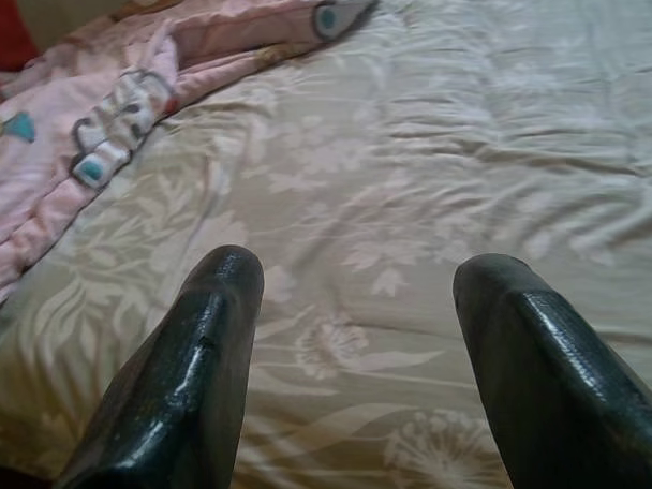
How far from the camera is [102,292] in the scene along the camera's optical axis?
0.41 meters

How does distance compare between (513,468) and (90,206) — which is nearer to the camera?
(513,468)

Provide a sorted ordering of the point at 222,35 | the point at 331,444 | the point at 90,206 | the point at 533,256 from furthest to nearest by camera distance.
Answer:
the point at 222,35 → the point at 90,206 → the point at 533,256 → the point at 331,444

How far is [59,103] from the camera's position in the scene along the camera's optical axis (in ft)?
1.92

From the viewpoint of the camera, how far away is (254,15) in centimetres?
68.6

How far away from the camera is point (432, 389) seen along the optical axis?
1.000ft

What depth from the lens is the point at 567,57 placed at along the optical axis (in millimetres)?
587

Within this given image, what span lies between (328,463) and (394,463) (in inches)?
1.84

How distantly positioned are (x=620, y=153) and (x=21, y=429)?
640 millimetres

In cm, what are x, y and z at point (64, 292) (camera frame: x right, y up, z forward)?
(-25.6, -4.7, 41.7)

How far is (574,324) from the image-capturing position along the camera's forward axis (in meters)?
0.07

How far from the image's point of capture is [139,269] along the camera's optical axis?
42.5 centimetres

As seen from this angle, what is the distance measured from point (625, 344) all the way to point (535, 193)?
169mm

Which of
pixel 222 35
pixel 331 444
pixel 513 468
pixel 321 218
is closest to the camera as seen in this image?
pixel 513 468

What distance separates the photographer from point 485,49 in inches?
25.12

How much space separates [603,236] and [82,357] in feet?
1.53

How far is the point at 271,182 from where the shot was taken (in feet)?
1.62

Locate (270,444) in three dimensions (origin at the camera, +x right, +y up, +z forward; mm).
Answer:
(-41, -147, 314)

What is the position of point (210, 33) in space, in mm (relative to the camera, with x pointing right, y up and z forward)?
(-186, 338, 688)

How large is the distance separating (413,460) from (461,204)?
24.3cm

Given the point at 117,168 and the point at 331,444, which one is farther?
the point at 117,168

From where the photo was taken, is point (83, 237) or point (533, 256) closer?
point (533, 256)

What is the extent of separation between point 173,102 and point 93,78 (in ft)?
0.45
